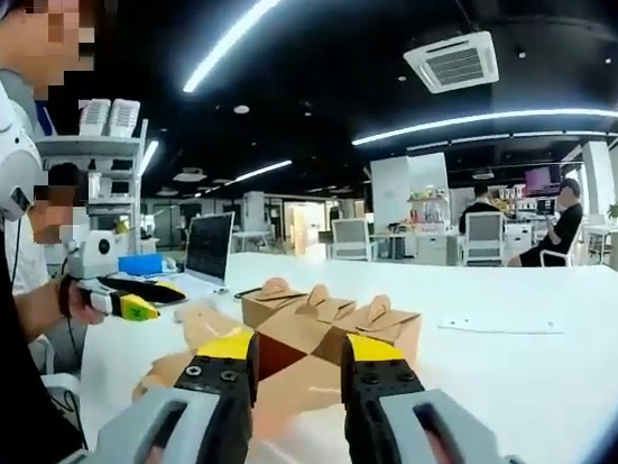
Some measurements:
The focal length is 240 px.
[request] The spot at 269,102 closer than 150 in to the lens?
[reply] Yes.
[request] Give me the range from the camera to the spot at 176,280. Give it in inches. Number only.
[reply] 31.7
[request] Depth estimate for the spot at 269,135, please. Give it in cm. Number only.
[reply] 385.2
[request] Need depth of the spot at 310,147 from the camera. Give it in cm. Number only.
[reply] 448.2
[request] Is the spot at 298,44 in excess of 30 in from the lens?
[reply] Yes.
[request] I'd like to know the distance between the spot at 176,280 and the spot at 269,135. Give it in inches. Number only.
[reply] 141.1
